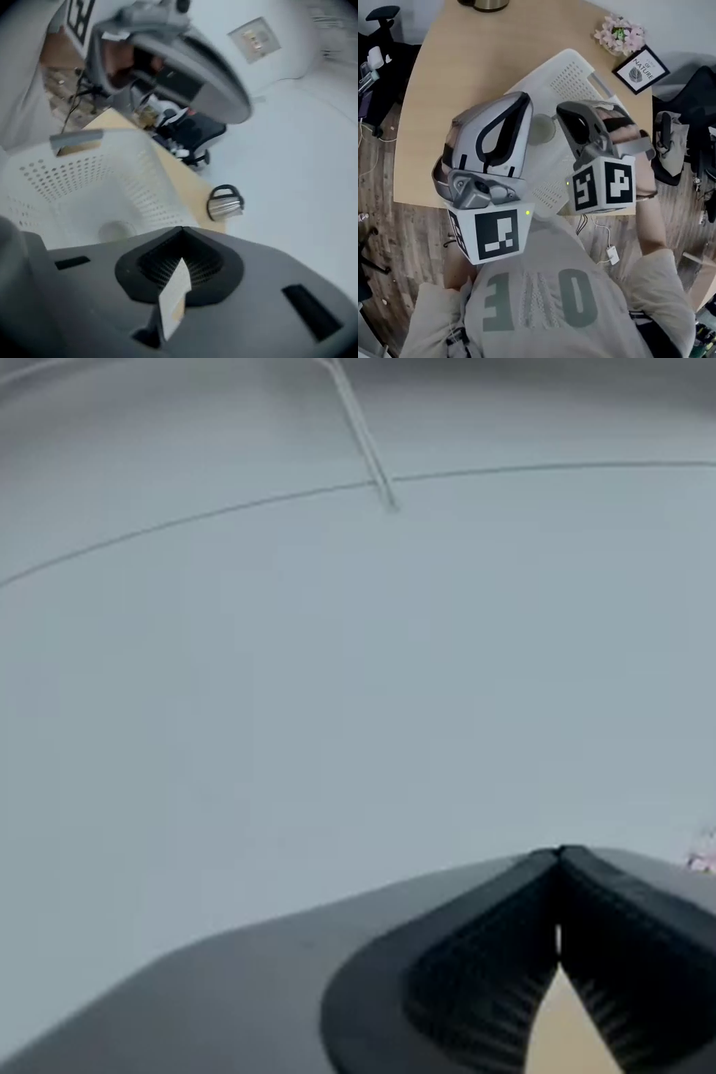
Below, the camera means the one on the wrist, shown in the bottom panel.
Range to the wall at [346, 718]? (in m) 0.920
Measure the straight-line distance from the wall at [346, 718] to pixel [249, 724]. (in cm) 20.5
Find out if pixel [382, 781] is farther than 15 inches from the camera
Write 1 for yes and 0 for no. 1
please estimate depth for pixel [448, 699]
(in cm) 92.1
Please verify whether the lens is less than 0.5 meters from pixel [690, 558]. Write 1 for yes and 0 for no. 0
